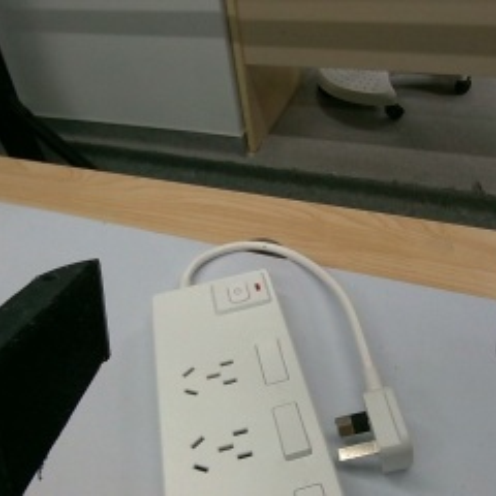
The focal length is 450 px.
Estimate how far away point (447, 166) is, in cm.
149.5
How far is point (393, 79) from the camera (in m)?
1.994
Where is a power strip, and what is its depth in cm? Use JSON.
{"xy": [240, 414], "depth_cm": 24.6}
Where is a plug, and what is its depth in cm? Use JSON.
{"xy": [375, 428], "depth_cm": 22.6}
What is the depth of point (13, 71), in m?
1.701
